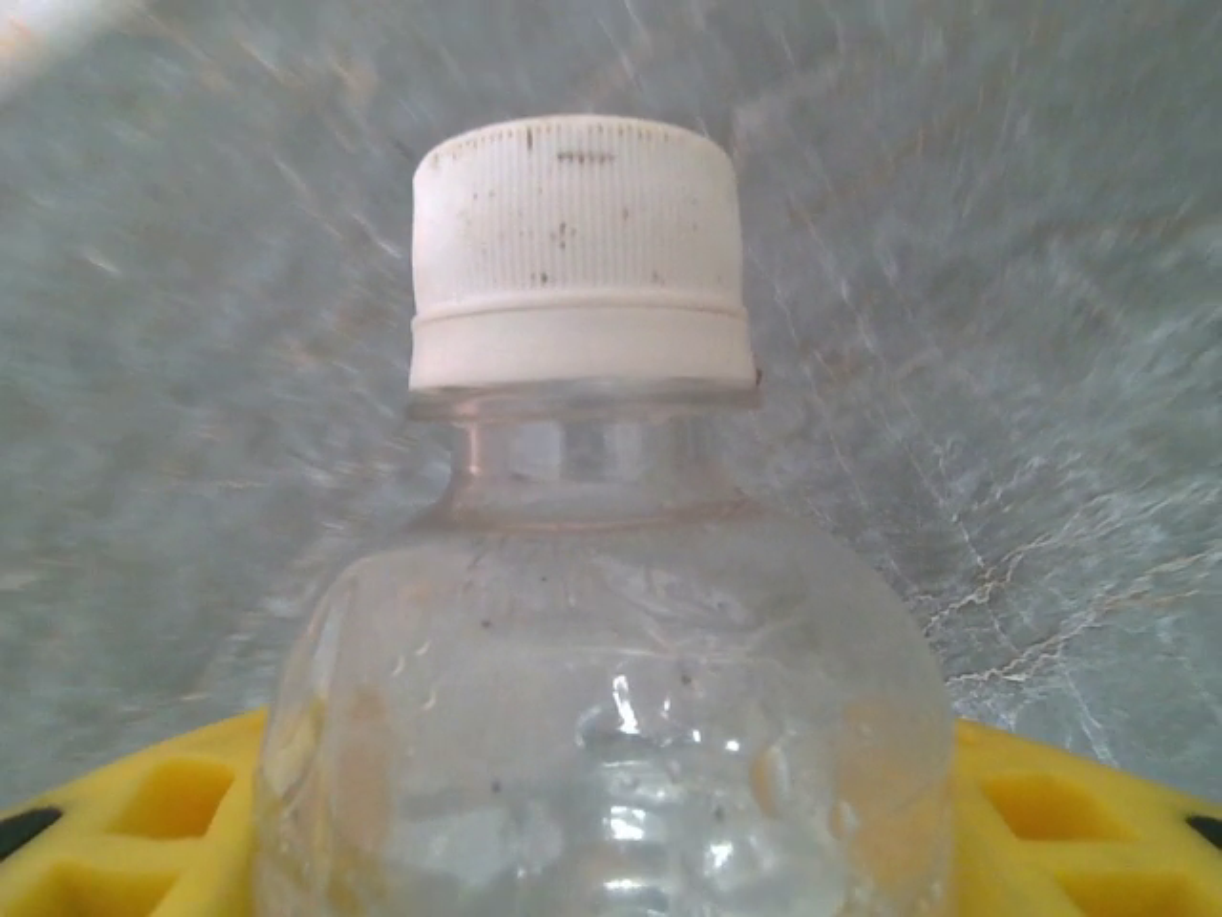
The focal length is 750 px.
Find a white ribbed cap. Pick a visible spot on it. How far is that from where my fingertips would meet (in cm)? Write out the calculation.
Where the fingertips would meet: at (621, 733), depth: about 9.3 cm
White ribbed cap: at (579, 237), depth: about 7.4 cm
Ahead = object depth - fingertip depth = 7.4 - 9.3 = -1.9 cm
Right of the fingertips: about -0.4 cm
Down from the fingertips: about -5.6 cm
Distance = sqrt(ahead^2 + right^2 + down^2) = sqrt((-1.9)^2 + (-0.4)^2 + (-5.6)^2) = 5.9 cm
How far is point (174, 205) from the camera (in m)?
0.286
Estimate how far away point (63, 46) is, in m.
0.316
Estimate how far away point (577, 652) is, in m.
0.061
